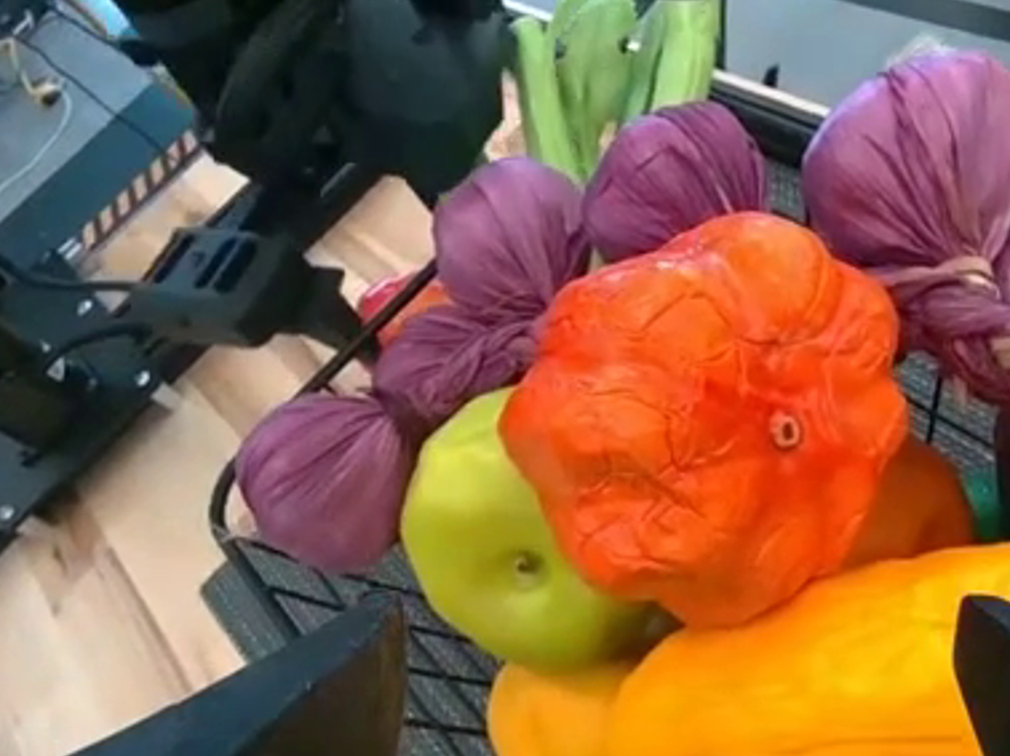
> Which of the green apple located at (487,538) or the yellow pepper located at (861,690) does not have the other one to its right, from the camera's view?
The yellow pepper
> If a laser pointer's dot moved from the yellow pepper located at (861,690) to the orange-red pepper located at (698,431) on a screen displaying this picture, would it travel right or left?
Left
> If the image is rotated 180 degrees, which side of the green apple located at (487,538) does the orange-red pepper located at (698,431) end up on: right or left?
Left
